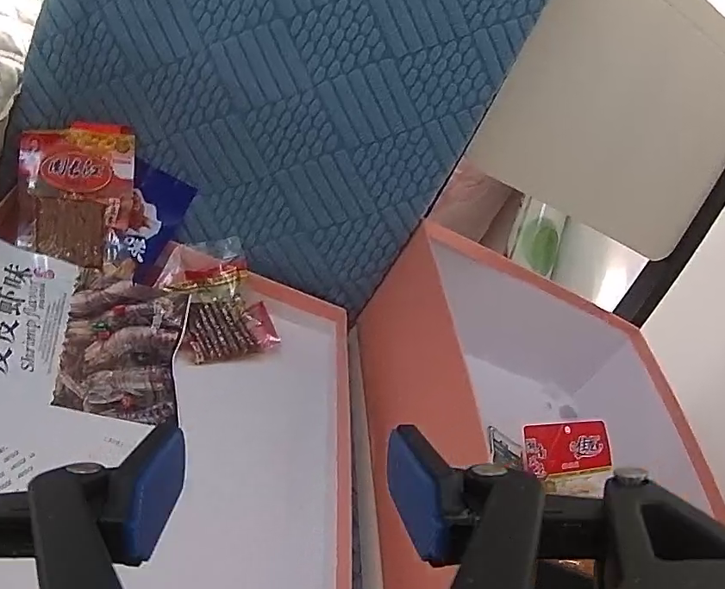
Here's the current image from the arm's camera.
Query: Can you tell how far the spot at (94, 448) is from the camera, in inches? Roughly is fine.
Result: Roughly 16 in.
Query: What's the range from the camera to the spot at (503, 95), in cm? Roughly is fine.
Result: Close to 57 cm.
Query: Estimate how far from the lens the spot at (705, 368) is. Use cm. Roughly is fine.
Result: Roughly 81 cm from the viewpoint.
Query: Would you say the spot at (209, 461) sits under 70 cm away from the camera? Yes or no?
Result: yes
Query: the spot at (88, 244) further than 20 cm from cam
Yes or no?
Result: yes
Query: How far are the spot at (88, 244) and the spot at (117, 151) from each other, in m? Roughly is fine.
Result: Straight line: 0.08 m.
